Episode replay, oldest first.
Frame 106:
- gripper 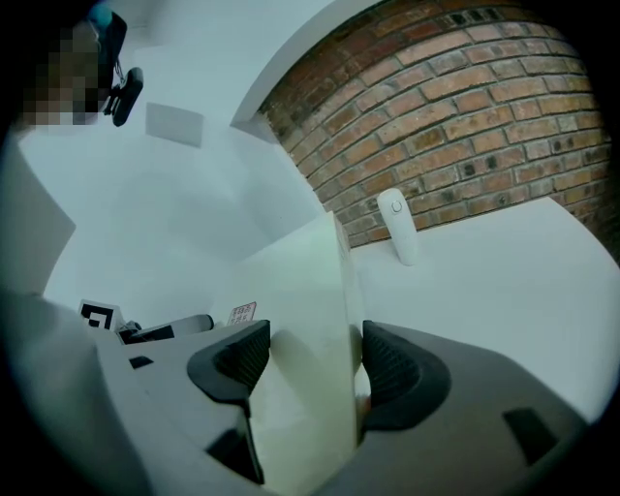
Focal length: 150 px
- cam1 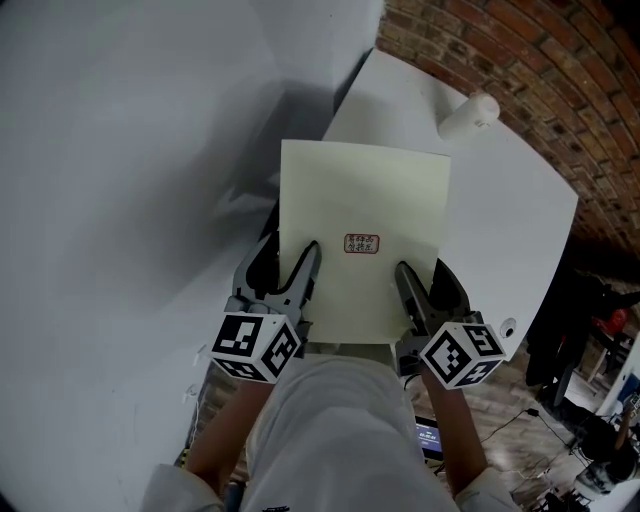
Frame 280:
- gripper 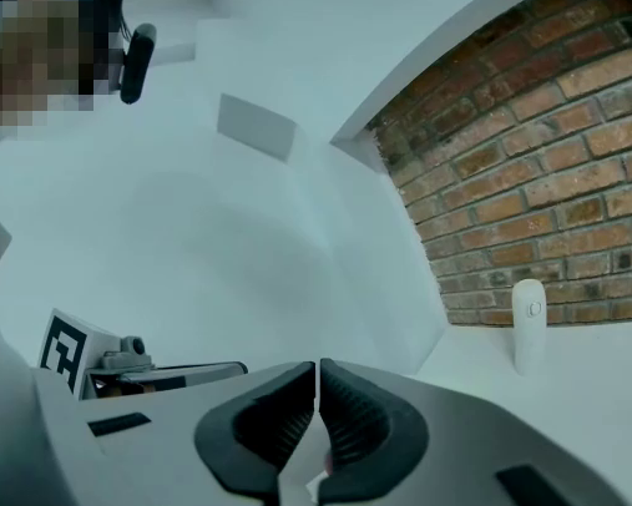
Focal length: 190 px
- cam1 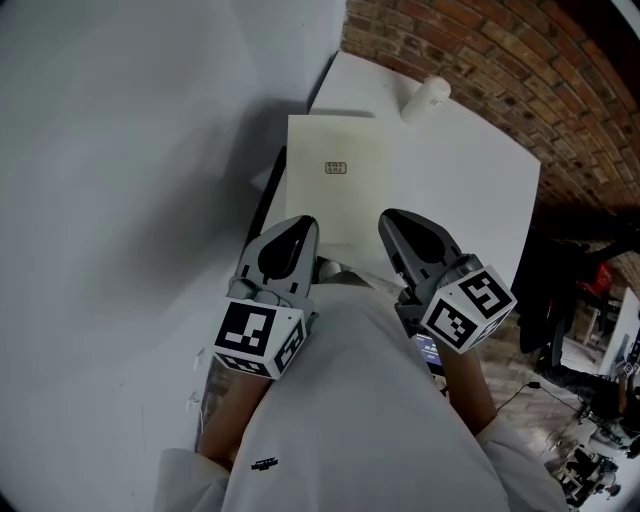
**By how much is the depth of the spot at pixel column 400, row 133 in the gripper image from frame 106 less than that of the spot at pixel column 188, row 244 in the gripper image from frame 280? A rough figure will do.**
5 inches

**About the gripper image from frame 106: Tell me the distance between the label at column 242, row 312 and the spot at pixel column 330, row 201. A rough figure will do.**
21 inches

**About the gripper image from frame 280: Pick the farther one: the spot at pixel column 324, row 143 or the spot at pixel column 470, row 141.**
the spot at pixel column 324, row 143

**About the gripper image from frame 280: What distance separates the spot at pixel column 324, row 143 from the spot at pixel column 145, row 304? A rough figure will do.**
25 inches

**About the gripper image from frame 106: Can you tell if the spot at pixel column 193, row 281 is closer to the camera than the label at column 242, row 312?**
nope

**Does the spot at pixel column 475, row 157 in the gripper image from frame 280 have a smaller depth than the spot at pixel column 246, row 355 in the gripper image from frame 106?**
nope

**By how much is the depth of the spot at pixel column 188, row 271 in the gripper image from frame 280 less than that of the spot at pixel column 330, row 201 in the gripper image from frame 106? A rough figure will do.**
6 inches

